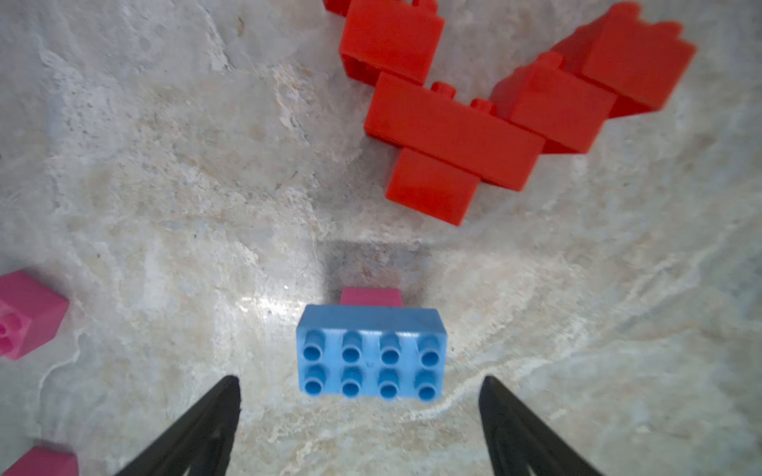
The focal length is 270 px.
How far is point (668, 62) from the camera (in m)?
0.090
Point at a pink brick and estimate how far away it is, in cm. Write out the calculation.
Position in the image: (371, 296)
Edges: (341, 295), (402, 298)
Apparent size = sqrt((402 - 341)**2 + (298 - 295)**2) = 61 px
True size ~ 3.2 cm
Depth = focal length * true size / apparent size = 270 * 3.2 / 61 = 14.2 cm
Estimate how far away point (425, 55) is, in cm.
9.2
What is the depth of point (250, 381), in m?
0.168
